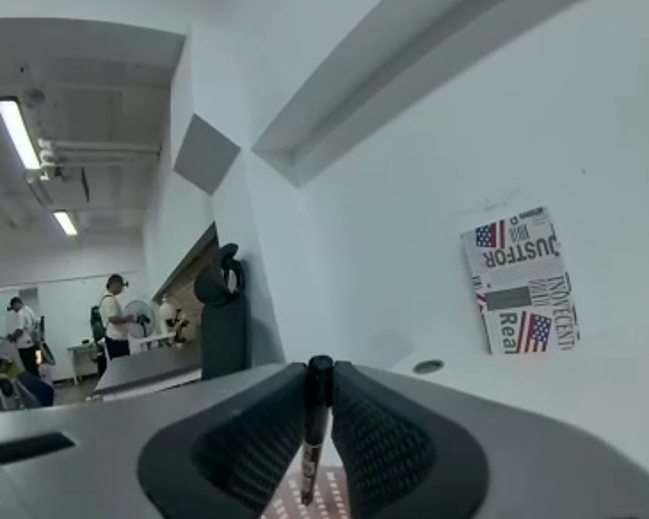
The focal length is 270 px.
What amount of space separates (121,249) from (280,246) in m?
5.864

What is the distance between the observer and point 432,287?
59.9 centimetres

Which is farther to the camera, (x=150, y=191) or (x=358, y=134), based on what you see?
(x=150, y=191)

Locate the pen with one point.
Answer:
[315, 432]

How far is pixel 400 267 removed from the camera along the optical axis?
0.660 metres

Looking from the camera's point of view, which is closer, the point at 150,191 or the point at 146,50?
the point at 146,50

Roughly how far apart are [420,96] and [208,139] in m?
0.711

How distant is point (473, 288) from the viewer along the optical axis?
0.523 meters

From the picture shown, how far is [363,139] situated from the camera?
0.684 meters

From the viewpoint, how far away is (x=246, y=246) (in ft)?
2.923

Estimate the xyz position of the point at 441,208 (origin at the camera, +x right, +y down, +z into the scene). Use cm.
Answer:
(25.8, -10.8, 55.3)

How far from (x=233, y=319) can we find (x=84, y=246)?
19.974 feet

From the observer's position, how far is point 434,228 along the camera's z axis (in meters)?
0.576

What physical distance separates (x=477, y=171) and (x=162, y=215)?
121.76 inches

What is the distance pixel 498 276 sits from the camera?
460 millimetres

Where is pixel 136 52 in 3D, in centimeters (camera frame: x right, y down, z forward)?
(-87.5, -92.7, 87.2)

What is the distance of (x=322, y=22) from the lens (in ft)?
1.684

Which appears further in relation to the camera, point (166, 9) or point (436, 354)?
point (166, 9)
